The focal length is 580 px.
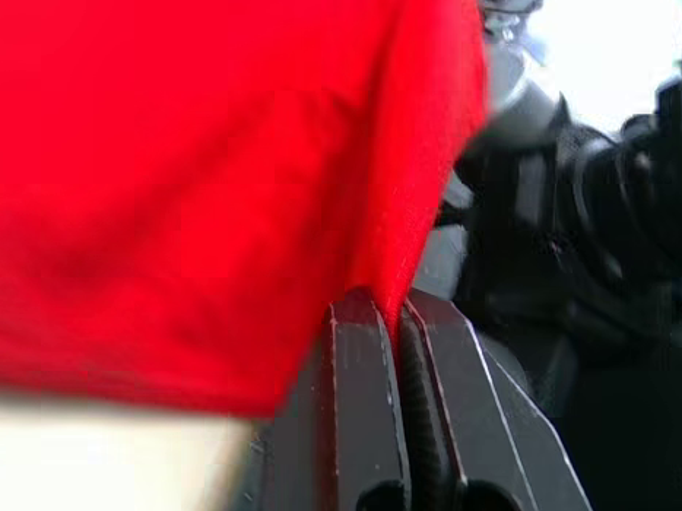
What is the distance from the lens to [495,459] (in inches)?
2.43

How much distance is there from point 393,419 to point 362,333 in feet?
0.04

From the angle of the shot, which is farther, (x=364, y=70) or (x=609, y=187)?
(x=609, y=187)

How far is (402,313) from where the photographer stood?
83 millimetres

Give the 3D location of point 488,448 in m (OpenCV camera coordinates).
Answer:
(0.016, 0.021, 0.063)

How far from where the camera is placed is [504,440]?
0.06 metres

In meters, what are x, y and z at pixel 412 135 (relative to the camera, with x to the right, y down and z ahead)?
(0.012, -0.021, 0.101)

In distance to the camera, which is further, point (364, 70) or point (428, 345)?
point (364, 70)

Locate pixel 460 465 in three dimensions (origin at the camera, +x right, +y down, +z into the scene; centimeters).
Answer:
(1.3, 2.2, 6.1)

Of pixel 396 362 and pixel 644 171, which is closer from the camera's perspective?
pixel 396 362

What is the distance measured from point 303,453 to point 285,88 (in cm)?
10.7

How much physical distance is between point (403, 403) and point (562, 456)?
20 millimetres

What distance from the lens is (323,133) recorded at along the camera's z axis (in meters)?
0.14

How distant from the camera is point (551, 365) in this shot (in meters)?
0.27

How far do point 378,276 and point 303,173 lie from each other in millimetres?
54

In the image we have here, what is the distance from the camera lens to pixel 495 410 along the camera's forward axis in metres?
0.07

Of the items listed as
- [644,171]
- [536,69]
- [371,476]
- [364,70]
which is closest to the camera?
[371,476]

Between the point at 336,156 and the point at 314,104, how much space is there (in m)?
0.02

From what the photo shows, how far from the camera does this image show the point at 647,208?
253 mm

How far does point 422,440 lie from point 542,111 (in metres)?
0.35

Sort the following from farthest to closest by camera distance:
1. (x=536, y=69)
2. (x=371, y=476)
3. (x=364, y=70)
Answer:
(x=536, y=69) > (x=364, y=70) > (x=371, y=476)

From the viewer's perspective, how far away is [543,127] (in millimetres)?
377

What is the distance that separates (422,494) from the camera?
6.5 centimetres
